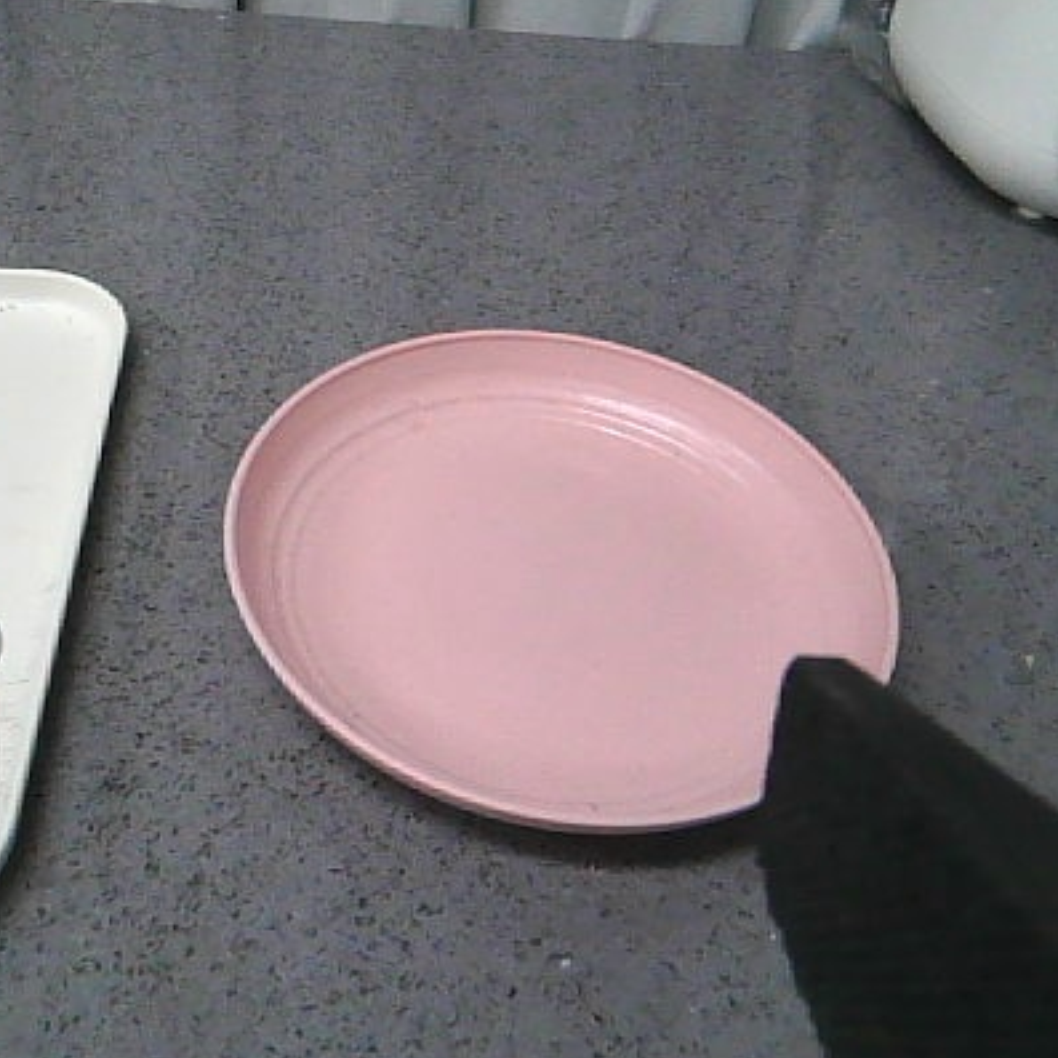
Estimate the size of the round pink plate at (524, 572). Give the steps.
Physical span ≈ 19.1 cm
Opposite edges: (231, 499), (890, 664)
Span in pixels = √((890 − 231)² + (664 − 499)²) = 679 px
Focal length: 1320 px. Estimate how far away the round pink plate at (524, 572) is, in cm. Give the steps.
Depth = focal length × physical span ÷ span in pixels = 1320 × 19.1 ÷ 679 = 37.1 cm
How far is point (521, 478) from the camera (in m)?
0.436
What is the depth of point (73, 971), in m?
0.311
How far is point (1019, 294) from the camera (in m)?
0.561
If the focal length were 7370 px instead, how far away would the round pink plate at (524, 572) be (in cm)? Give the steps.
Depth = focal length × physical span ÷ span in pixels = 7370 × 19.1 ÷ 679 = 207.3 cm
